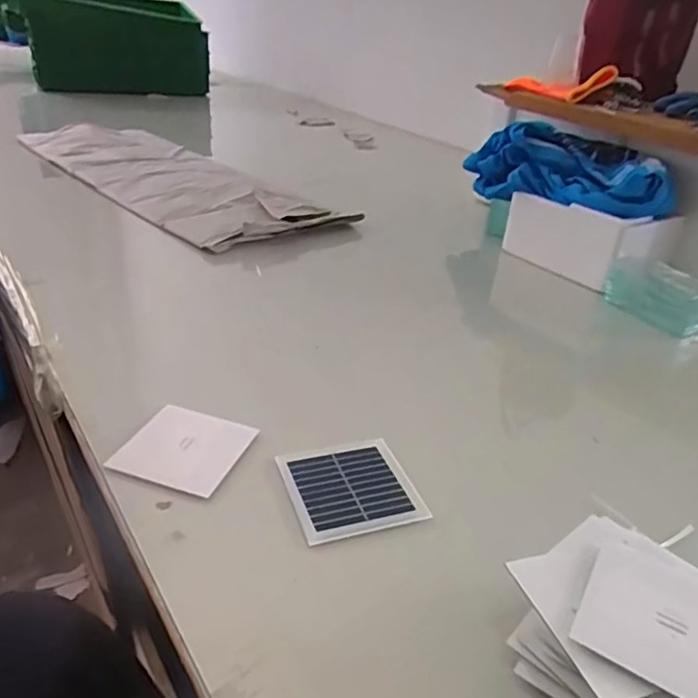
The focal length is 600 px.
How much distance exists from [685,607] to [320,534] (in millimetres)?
224

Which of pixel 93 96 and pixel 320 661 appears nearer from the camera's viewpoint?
pixel 320 661

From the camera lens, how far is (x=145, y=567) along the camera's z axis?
38.3 centimetres

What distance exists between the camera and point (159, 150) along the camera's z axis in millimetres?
1279

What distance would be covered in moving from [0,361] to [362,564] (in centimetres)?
158.3

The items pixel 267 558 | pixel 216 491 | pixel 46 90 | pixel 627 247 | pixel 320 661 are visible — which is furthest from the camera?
pixel 46 90

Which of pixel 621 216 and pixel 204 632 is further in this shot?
pixel 621 216

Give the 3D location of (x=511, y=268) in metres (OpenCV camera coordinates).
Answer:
(0.260, -0.129, 0.968)

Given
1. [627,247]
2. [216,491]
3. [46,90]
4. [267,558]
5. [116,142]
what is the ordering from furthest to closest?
[46,90]
[116,142]
[627,247]
[216,491]
[267,558]

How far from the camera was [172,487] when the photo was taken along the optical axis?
17.68 inches

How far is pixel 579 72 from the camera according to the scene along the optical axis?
3.482ft

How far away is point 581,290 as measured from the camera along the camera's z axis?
879 millimetres

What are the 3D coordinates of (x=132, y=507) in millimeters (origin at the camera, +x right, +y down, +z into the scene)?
(-155, 113, 432)

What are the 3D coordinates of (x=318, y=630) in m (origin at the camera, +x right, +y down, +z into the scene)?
(-0.018, 0.167, 0.358)

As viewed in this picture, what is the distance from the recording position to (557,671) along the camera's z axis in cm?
33.4

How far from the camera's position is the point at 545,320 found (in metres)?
0.919

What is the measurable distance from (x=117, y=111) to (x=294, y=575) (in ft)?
6.786

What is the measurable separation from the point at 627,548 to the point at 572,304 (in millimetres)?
571

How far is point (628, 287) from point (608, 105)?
1.093ft

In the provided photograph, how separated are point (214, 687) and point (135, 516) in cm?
14.3

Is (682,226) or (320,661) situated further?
(682,226)

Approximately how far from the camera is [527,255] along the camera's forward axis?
941 mm

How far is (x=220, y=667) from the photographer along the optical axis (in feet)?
1.096
